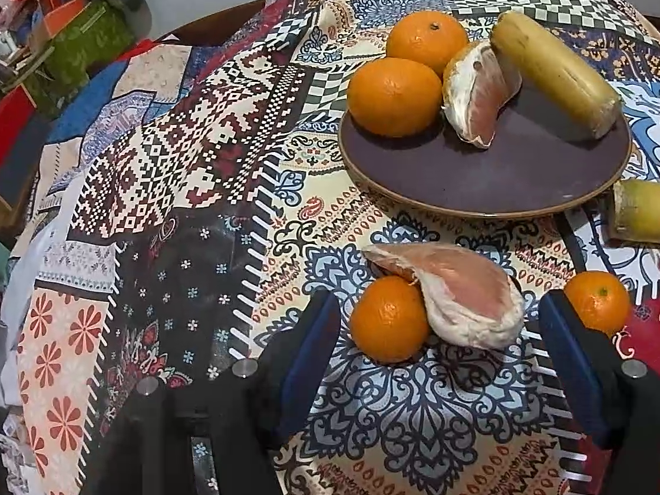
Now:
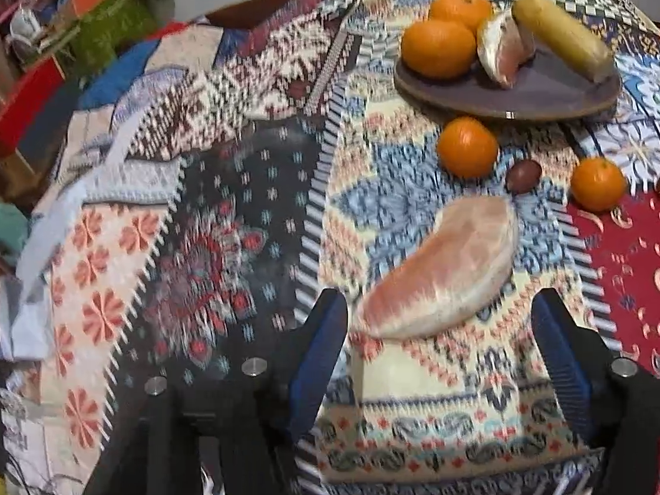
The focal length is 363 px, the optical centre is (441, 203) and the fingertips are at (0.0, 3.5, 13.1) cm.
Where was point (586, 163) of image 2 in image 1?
[581, 277]
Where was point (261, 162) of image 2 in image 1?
[184, 272]
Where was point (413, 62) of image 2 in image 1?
[364, 119]
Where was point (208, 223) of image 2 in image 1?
[136, 350]
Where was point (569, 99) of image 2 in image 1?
[562, 173]
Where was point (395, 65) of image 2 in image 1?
[342, 123]
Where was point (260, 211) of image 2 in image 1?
[181, 350]
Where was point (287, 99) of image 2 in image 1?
[213, 178]
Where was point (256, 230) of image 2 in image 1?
[179, 373]
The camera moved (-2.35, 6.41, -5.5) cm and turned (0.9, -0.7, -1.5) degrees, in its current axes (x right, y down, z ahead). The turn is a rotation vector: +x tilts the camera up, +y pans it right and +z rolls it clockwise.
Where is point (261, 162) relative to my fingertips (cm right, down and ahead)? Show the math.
Match in image 1: (184, 272)
Lens distortion: too large to triangulate
Depth ≈ 21.2 cm
Right of the camera ≈ -11.5 cm
Down from the camera ≈ -2.6 cm
Offset = (right, down, depth) − fingertips = (-11.5, -2.6, 21.2) − (0.0, 3.5, 13.1) = (-11.5, -6.1, 8.1) cm
Would the fingertips close on that exact spot? no
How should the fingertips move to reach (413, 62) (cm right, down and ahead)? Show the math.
Match in image 1: (364, 119)
Lens distortion: too large to triangulate
Depth ≈ 27.7 cm
Right of the camera ≈ -2.2 cm
Down from the camera ≈ -11.3 cm
Offset = (right, down, depth) − fingertips = (-2.2, -11.3, 27.7) − (0.0, 3.5, 13.1) = (-2.2, -14.8, 14.6) cm
Would the fingertips close on that exact spot? no
